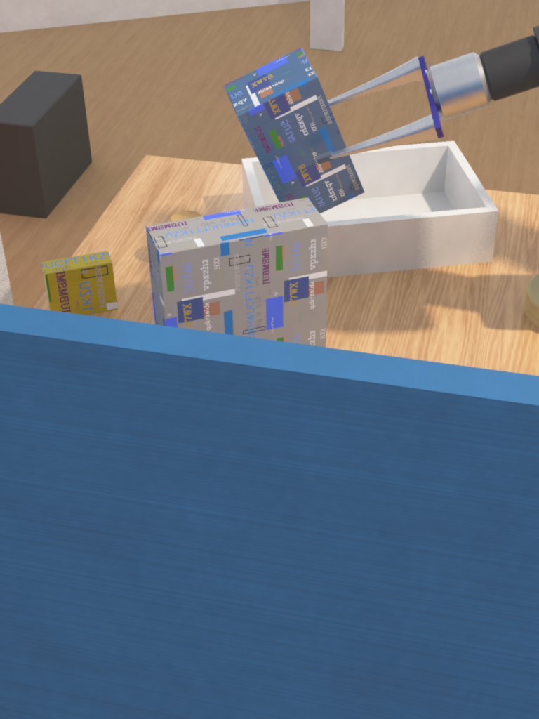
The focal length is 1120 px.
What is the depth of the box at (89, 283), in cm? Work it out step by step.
True size ≈ 8.1 cm
Endpoints: (46, 291), (114, 280)
Size in pixels = sqrt((114 - 46)^2 + (291 - 280)^2) = 69 px
Distance from the camera = focal length * true size / size in pixels = 1120 * 8.1 / 69 = 131.5 cm
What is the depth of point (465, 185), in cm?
149.4
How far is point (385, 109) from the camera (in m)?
3.730
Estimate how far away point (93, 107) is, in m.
3.776
